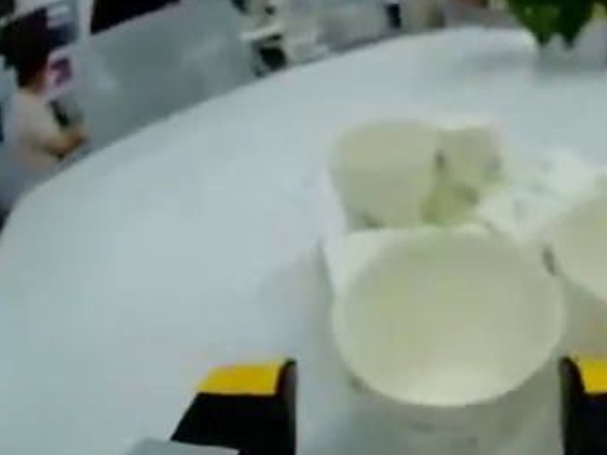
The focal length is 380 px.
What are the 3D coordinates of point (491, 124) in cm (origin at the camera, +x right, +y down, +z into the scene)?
(11.7, -6.6, 21.5)

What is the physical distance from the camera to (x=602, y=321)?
0.094m

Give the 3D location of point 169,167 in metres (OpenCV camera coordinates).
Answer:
(-0.205, -0.083, 0.543)

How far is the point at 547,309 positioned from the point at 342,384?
124mm

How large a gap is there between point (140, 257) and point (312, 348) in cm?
22.1

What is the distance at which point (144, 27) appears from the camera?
30.86 inches

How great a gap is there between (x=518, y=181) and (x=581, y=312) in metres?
0.121

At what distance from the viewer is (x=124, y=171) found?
1.982 feet

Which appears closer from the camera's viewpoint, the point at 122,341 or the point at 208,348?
the point at 208,348

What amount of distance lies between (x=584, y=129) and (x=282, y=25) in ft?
8.307

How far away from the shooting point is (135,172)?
576mm

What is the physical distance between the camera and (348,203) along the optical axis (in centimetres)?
23.0

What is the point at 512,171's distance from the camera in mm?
214

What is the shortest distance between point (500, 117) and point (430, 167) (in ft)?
0.911

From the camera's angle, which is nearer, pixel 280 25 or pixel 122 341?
pixel 122 341

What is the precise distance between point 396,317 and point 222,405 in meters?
0.062

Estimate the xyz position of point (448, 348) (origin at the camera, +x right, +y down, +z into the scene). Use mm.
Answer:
(41, 37, 104)

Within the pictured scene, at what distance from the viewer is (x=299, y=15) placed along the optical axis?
2.455 metres

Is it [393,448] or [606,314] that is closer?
[606,314]

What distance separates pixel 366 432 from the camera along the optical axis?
16.6 cm

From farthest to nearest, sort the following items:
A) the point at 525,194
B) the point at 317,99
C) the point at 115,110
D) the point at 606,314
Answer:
1. the point at 115,110
2. the point at 317,99
3. the point at 525,194
4. the point at 606,314

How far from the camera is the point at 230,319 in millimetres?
258

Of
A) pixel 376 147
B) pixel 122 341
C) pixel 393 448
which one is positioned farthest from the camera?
pixel 122 341
